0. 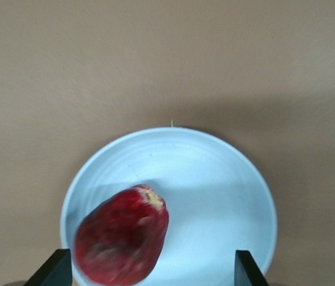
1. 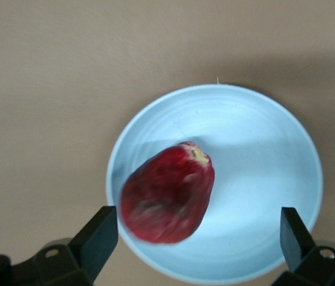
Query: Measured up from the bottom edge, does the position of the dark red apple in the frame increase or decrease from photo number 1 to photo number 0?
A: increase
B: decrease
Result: B
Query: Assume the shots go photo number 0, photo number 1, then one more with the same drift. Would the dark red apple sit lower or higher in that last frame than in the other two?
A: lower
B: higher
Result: B
